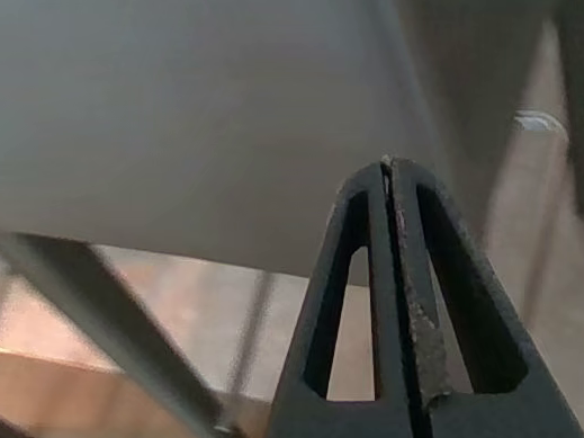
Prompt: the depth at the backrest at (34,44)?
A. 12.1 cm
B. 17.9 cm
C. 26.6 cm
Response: C.

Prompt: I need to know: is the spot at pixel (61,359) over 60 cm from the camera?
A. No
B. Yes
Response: B.

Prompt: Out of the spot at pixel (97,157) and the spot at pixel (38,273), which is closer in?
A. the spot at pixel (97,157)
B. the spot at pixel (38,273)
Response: A.

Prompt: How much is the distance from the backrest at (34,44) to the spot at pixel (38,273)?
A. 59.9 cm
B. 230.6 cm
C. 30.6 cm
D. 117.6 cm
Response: C.

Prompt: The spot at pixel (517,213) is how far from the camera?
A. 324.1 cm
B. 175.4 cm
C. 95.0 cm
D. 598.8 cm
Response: C.

